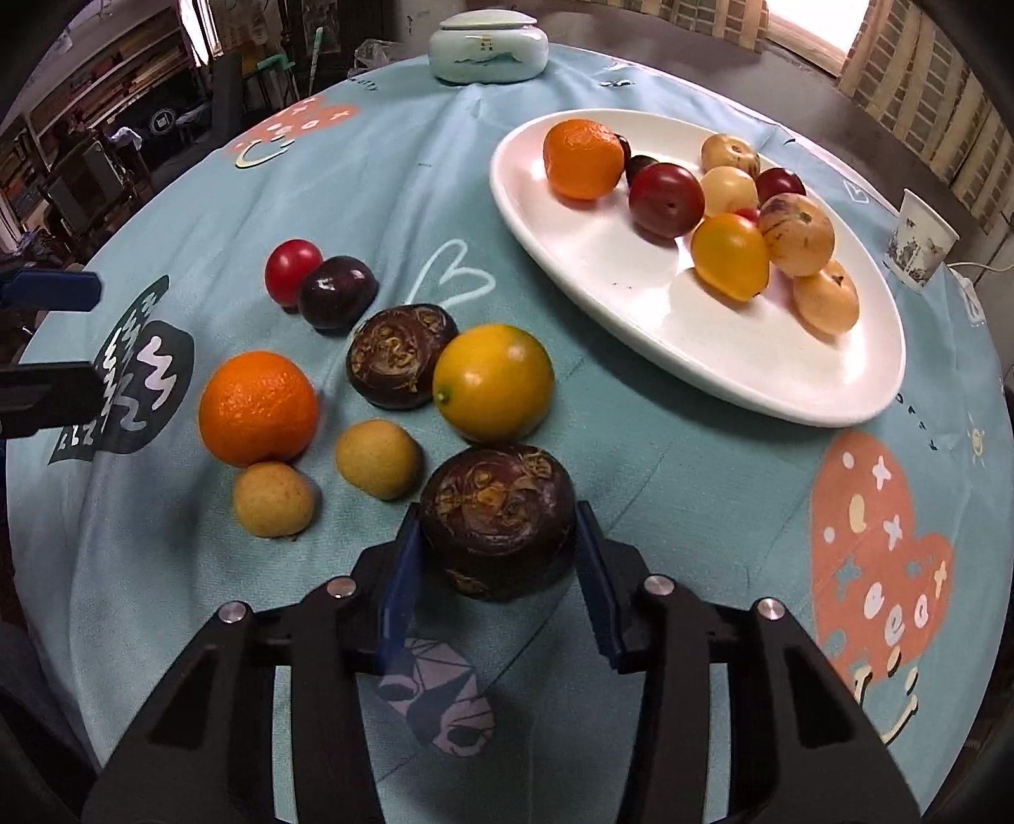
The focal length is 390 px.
For a vector drawn from the yellow citrus to the dark plum in image coordinates, does its horizontal component point right or left?
Answer:
Left
Which vertical edge of the picture, left or right, is nearest to the dark plum?
Answer:
Left
After swapping the yellow citrus with the red fruit located at (292, 267), is the yellow citrus on the right or left side of the red fruit located at (292, 267), as seen by the camera?
Answer:
Left
